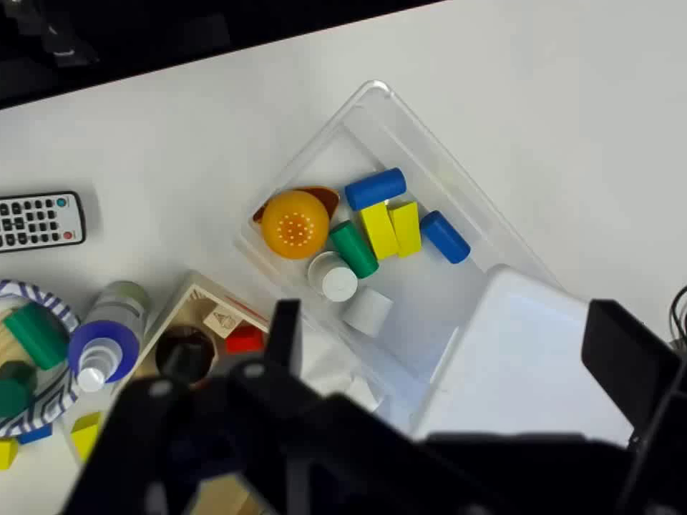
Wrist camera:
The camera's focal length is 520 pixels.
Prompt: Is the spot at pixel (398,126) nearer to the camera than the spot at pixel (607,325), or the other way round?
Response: The spot at pixel (607,325).

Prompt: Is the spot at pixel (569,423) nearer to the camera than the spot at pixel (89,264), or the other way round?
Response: The spot at pixel (89,264).

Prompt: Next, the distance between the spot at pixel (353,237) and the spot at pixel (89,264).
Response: 26.9 cm.

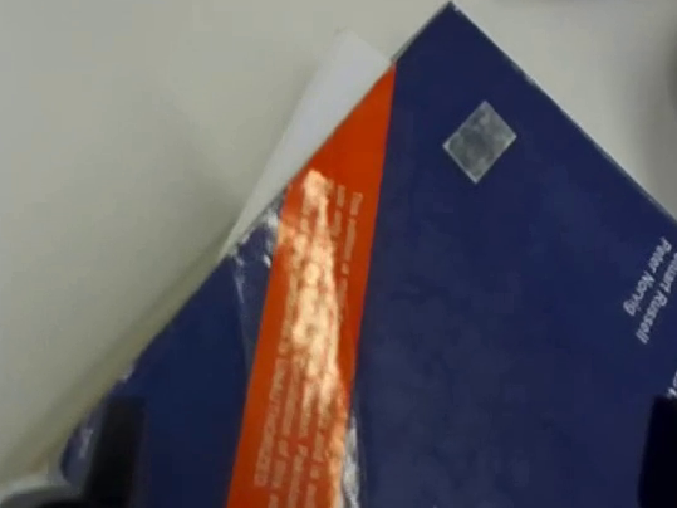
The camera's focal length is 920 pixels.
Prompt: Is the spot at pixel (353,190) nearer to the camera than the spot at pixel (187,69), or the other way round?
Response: The spot at pixel (353,190).

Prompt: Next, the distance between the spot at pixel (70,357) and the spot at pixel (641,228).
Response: 16.4 cm.

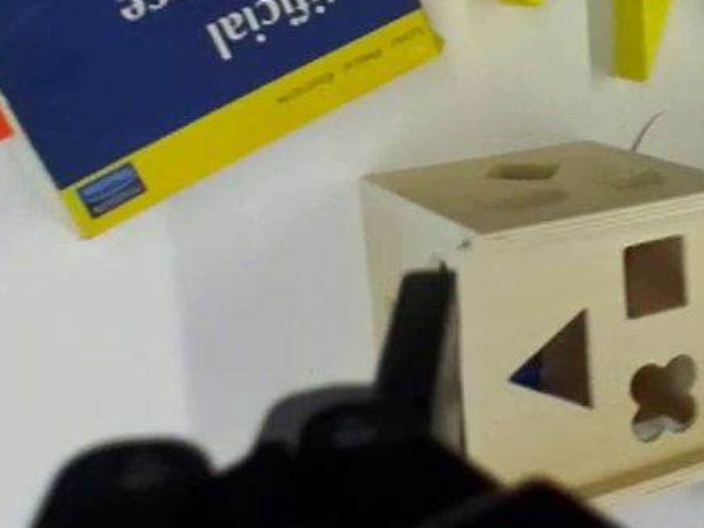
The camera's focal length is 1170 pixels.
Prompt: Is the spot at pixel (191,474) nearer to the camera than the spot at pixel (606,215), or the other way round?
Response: The spot at pixel (191,474).

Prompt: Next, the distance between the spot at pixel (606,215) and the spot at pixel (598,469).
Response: 12.7 cm.

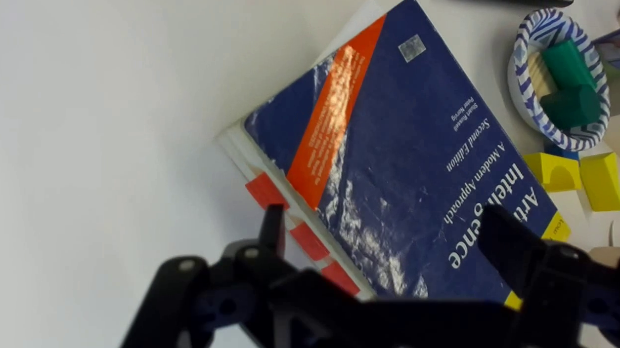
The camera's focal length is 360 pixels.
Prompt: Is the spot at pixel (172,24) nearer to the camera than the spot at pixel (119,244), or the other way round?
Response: The spot at pixel (119,244).

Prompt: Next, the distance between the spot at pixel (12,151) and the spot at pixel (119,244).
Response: 7.0 cm.

